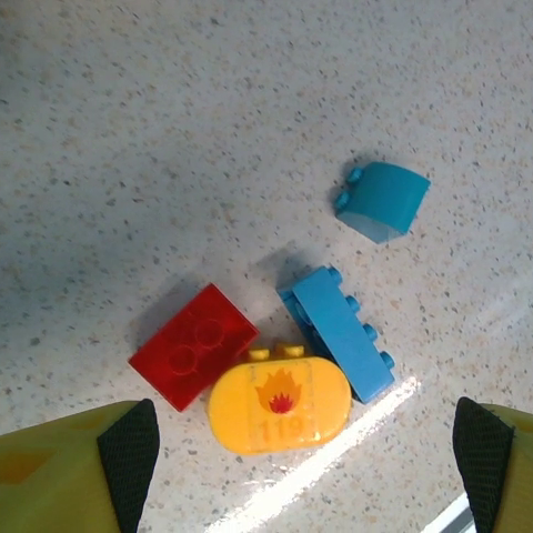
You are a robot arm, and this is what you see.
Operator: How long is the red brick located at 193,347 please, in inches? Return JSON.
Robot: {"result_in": 1.9}
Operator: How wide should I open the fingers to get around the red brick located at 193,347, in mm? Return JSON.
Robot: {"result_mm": 32}
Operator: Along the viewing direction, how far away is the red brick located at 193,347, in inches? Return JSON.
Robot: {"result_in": 7.3}
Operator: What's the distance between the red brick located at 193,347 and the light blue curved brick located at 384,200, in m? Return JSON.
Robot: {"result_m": 0.113}
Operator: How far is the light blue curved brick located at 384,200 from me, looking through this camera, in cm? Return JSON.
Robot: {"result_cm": 21.2}
